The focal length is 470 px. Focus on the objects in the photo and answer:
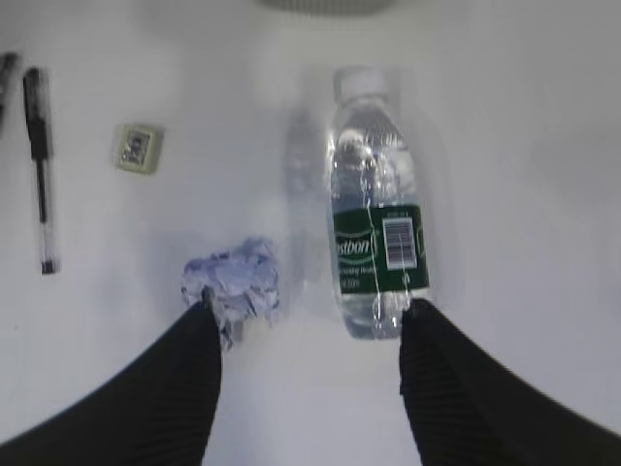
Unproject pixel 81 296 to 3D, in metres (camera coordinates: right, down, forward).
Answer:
(-0.169, 0.060, 0.350)

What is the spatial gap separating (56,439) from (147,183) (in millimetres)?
312

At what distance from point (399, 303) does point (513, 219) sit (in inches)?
5.08

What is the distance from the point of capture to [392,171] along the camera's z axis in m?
0.312

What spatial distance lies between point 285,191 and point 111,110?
146 millimetres

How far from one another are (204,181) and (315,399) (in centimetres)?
18.1

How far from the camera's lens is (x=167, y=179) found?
1.182 feet

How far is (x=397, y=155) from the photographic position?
31.7 cm

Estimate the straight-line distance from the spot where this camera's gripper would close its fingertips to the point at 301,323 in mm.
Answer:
237

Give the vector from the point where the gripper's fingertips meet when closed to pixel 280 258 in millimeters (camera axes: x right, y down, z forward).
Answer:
(-23, 7, 236)

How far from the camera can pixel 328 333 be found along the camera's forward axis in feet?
1.154

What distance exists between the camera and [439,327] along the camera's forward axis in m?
0.100

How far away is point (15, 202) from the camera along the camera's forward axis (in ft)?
1.167

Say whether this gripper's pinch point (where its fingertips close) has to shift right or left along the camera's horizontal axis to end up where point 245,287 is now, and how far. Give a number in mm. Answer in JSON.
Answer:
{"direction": "left", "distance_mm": 39}

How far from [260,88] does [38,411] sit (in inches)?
11.19

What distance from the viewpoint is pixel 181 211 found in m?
0.358

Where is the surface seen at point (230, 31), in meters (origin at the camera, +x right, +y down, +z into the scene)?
(-0.064, -0.142, 0.372)

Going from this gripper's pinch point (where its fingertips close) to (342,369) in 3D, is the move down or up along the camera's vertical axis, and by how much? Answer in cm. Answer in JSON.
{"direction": "down", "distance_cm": 8.8}

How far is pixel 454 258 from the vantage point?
1.181ft

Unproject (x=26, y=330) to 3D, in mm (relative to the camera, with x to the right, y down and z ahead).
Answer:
(-207, 83, 347)

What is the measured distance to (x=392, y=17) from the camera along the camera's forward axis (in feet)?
1.235

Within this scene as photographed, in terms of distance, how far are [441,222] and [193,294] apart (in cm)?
18.8
